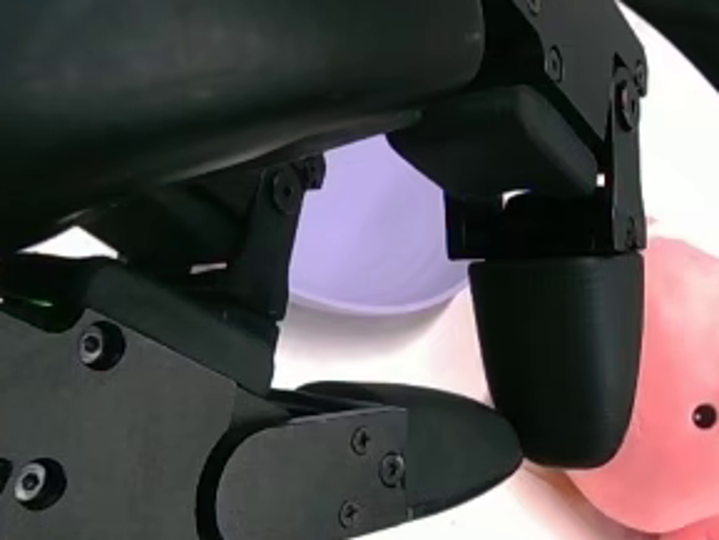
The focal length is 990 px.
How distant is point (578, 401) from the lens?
0.161 meters

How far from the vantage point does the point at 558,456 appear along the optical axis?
0.166 meters

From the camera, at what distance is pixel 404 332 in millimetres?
412

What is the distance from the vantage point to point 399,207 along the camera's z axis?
42.9 cm

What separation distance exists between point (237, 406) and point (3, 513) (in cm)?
2.9

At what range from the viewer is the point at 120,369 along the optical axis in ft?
0.326

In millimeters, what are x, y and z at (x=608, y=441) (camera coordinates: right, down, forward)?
(42, 29, 163)

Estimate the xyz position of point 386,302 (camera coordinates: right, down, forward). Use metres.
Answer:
(0.012, 0.013, 0.397)

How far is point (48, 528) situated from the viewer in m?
0.094

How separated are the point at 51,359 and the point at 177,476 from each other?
20 millimetres

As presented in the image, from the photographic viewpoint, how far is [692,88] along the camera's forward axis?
0.690m

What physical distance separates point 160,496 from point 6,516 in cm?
1.7

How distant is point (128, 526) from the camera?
10.0 cm

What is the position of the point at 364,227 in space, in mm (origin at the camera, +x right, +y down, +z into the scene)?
(3, -17, 416)

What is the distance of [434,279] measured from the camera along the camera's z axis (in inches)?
16.24
